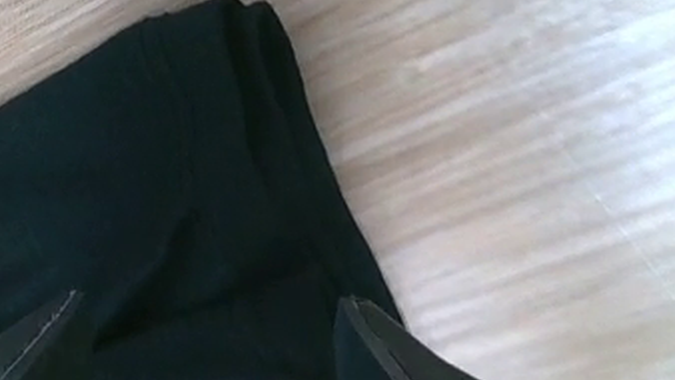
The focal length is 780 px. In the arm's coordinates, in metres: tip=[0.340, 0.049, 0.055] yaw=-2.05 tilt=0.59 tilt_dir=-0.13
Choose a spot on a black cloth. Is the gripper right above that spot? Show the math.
Black cloth: at (160, 181)
Spot straight below the gripper: (242, 254)
Gap right in the image ≈ -0.019 m
Gap up in the image ≈ 0.016 m
Image right, in the arm's axes = (cos(yaw), sin(yaw)) = (cos(-2.05), sin(-2.05)) = (-0.461, -0.887)
Image up, in the arm's axes = (-sin(yaw), cos(yaw)) = (0.887, -0.461)
Move = gap right × image right + gap up × image up = -0.019 × (-0.461, -0.887) + 0.016 × (0.887, -0.461) = (0.023, 0.009) m
Target = tip + move = (0.340, 0.049) + (0.023, 0.009) = (0.363, 0.058) m
Length of the move = √(0.023² + 0.009²) = 0.025 m
Lined up (within 0.02 m)? 0.025 ≥ 0.02, so no
